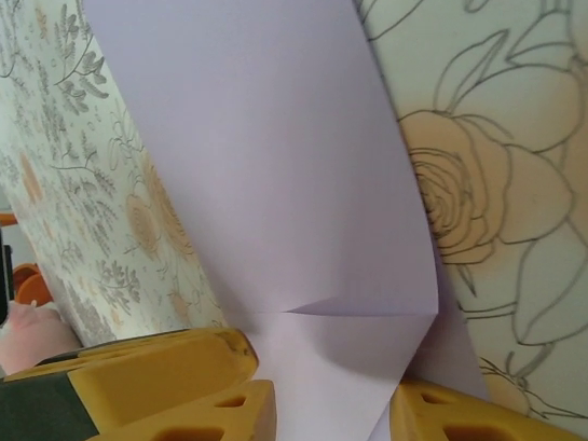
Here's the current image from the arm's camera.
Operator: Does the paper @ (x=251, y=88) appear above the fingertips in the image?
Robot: yes
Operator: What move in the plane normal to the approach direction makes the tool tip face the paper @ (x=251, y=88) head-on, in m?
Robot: left 0.018, up 0.062
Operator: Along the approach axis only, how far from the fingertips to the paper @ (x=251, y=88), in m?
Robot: 0.029
